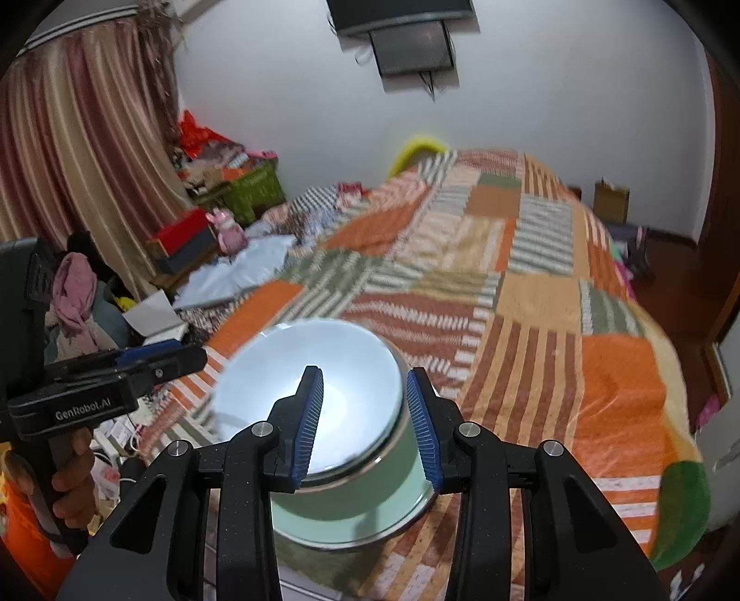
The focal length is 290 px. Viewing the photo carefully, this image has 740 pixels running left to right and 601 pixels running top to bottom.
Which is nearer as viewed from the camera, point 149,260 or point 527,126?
point 527,126

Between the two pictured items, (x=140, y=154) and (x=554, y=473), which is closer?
(x=554, y=473)

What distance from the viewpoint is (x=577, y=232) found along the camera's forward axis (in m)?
0.43

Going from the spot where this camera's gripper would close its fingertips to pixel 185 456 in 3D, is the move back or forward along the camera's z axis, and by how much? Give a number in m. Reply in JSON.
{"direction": "back", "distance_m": 0.069}

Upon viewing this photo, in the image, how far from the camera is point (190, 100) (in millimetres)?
1473

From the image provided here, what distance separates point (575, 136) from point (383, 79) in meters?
1.11

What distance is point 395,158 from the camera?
4.998ft

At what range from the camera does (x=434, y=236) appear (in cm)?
52.0

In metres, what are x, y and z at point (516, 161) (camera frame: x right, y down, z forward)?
(0.446, -0.420, 0.657)

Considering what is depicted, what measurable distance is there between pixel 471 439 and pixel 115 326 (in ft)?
4.17

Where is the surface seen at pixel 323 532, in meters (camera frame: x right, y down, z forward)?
(-0.029, 0.168, 0.163)

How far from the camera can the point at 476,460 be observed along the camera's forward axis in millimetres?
63

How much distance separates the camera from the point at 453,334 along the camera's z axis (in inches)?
12.49

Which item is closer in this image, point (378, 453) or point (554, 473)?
point (554, 473)

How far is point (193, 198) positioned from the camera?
1518 mm

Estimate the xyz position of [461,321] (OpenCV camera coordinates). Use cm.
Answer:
(11.9, 1.8, 33.0)

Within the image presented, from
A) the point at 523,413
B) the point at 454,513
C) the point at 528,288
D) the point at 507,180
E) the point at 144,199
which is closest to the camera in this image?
the point at 454,513

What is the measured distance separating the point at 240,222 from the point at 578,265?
1.66 metres

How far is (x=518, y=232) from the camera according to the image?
46.4 cm

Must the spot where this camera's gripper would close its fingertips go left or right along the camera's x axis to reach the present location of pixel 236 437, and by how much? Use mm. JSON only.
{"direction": "left", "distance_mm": 37}

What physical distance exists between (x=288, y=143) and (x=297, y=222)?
0.90m

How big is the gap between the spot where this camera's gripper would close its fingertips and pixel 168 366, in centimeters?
11.9

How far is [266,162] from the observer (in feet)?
5.44

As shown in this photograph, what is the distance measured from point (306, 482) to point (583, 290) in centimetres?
40.5

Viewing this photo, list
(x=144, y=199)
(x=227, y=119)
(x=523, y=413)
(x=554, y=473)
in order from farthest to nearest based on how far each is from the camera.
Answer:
1. (x=227, y=119)
2. (x=144, y=199)
3. (x=523, y=413)
4. (x=554, y=473)

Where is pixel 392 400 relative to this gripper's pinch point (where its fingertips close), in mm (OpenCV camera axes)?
(20, 27, 57)

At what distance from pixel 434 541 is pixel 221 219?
1.21m
